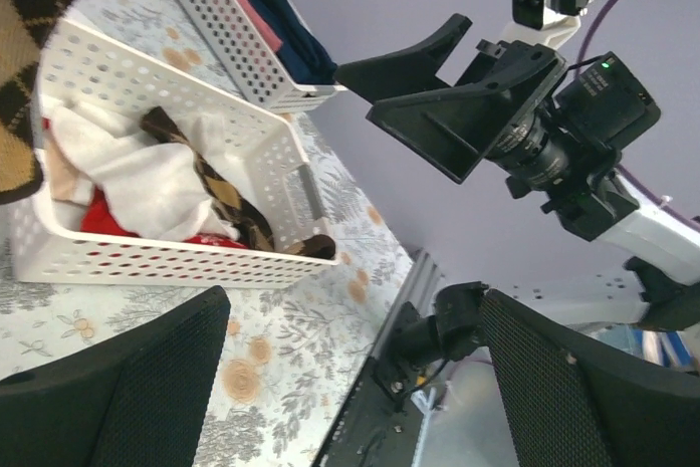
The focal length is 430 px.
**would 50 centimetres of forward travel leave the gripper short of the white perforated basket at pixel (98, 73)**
No

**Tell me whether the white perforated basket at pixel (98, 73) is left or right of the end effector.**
Pretty sure it's left.

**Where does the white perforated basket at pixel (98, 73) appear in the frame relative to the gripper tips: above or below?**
In the frame, the white perforated basket at pixel (98, 73) is above the gripper tips.

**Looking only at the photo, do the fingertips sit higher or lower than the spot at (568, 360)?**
The fingertips are higher in the photo.

